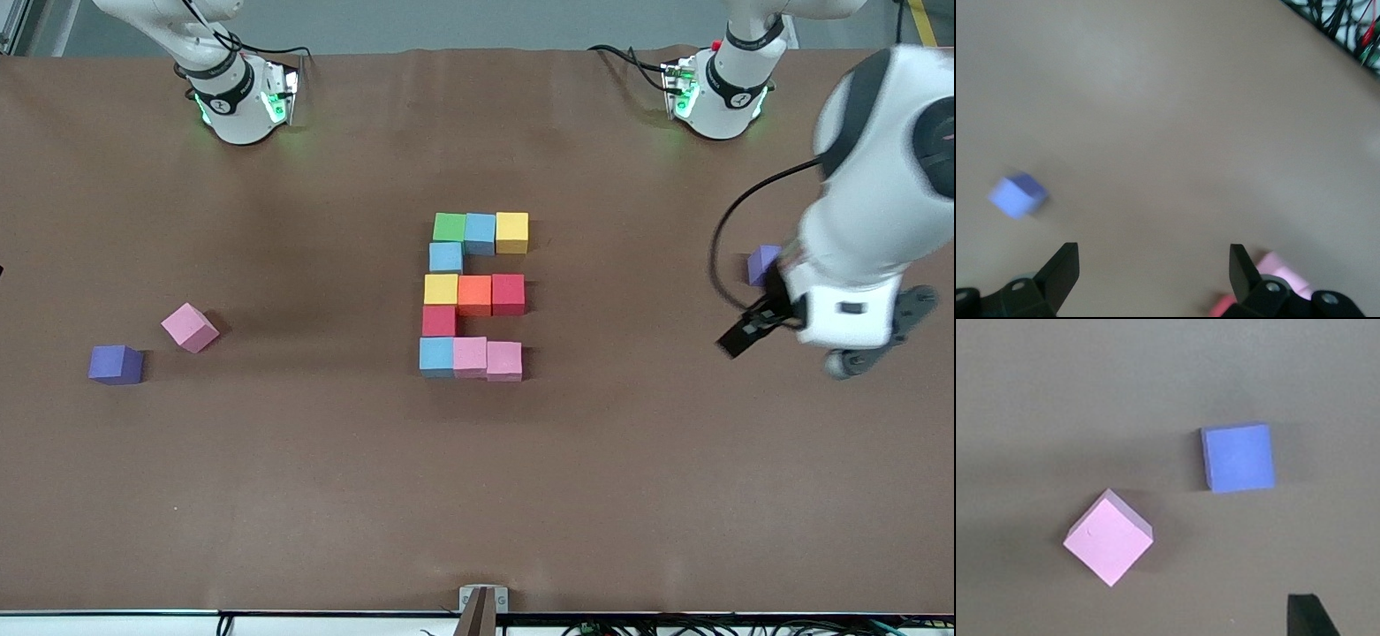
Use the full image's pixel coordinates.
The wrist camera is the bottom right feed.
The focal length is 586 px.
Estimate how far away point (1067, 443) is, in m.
0.61
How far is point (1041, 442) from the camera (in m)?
0.61
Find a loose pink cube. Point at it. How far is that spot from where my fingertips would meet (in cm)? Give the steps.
Where the fingertips would meet: at (1115, 606), depth ≈ 16.4 cm
Loose pink cube: at (1109, 536), depth ≈ 55.0 cm
Ahead = object depth - fingertip depth = 55.0 - 16.4 = 38.6 cm
Right of the fingertips ≈ -3.2 cm
Down from the fingertips ≈ 7.5 cm
Distance = sqrt(ahead^2 + right^2 + down^2) = sqrt(38.6^2 + (-3.2)^2 + 7.5^2) = 39.5 cm
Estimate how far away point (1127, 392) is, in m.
0.61
